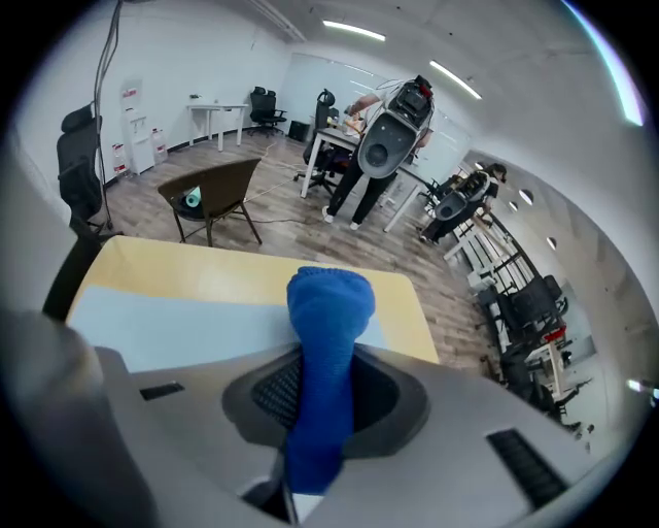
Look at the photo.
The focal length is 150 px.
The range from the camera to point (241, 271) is 0.201 m.
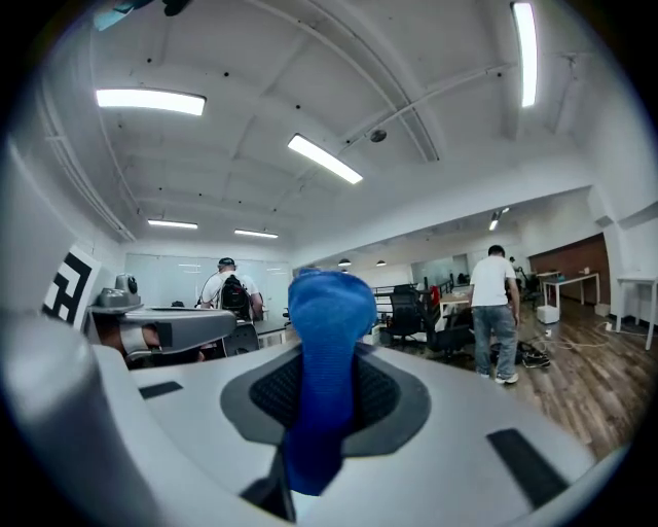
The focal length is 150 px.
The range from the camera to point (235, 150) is 2.324 m.
